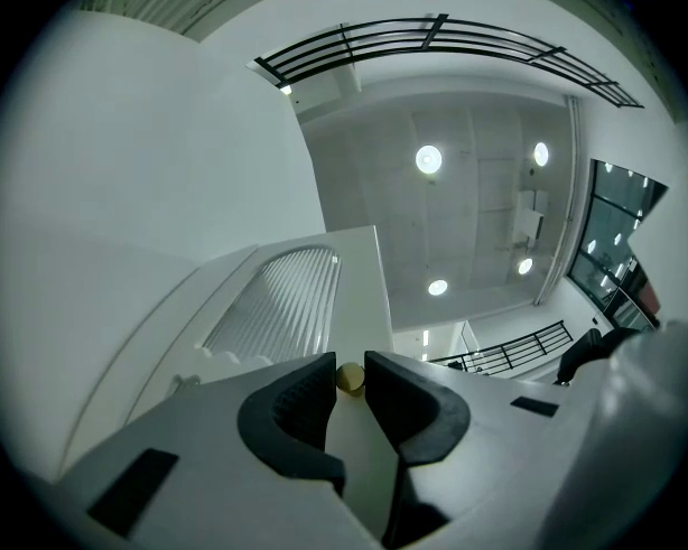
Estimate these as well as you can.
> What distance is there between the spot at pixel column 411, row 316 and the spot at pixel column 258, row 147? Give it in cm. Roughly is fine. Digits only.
584
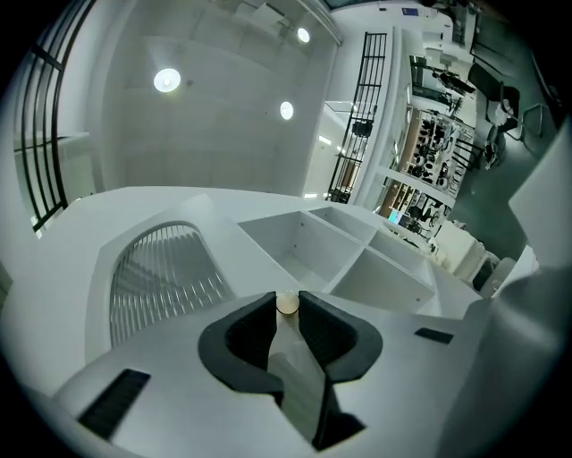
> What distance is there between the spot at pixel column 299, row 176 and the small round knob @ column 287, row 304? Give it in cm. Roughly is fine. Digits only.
587
